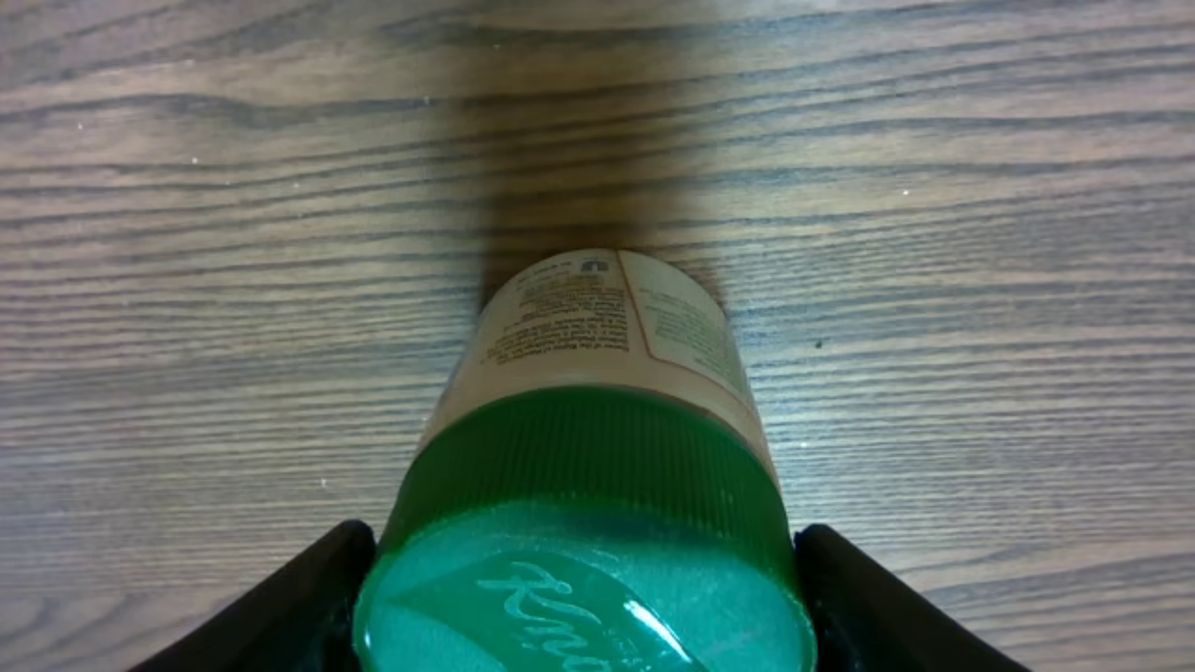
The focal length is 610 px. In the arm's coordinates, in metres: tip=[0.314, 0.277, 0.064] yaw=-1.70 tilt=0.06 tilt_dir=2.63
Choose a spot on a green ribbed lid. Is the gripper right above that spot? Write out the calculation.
Green ribbed lid: at (604, 469)
Where the gripper would land: (600, 340)
Error right in the image ≈ 0.002 m
Error up in the image ≈ 0.026 m (measured in the arm's xy plane; from this camera angle, the point appears below the landing spot)
Image right, in the arm's axes = (cos(yaw), sin(yaw)) = (cos(-1.70), sin(-1.70)) = (-0.129, -0.992)
Image up, in the arm's axes = (-sin(yaw), cos(yaw)) = (0.992, -0.129)
Move = error right × image right + error up × image up = 0.002 × (-0.129, -0.992) + 0.026 × (0.992, -0.129) = (0.026, -0.005) m
Goal = tip + move = (0.314, 0.277) + (0.026, -0.005) = (0.340, 0.272) m
Length of the move = √(0.026² + (-0.005)²) = 0.026 m
Lined up (within 0.02 m)? 0.026 ≥ 0.02, so no
